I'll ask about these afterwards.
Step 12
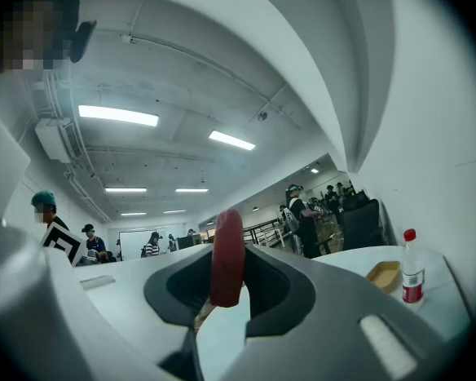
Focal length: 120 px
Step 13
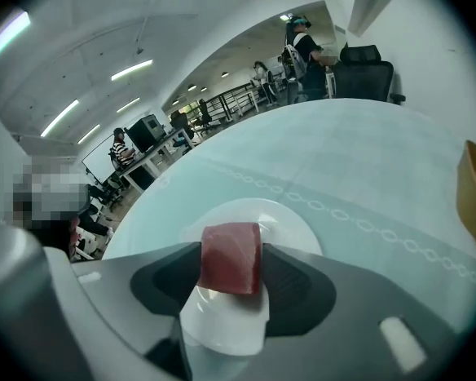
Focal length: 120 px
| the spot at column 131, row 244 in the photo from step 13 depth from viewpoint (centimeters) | 21 |
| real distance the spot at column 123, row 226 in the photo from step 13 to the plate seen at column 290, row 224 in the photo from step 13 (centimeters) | 43 |
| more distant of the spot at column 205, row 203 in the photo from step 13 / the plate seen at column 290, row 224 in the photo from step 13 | spot at column 205, row 203 in the photo from step 13 |
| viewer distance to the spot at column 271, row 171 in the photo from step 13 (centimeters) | 21 |
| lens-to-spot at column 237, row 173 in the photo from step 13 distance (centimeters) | 24 |
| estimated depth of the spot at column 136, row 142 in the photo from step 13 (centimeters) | 154 |
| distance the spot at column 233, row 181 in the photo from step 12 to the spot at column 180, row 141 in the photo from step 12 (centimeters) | 306 |
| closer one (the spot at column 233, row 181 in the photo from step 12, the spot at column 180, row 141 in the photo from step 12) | spot at column 180, row 141 in the photo from step 12 |
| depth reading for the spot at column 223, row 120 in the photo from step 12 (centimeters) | 246 |
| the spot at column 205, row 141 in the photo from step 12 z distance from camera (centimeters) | 302 |
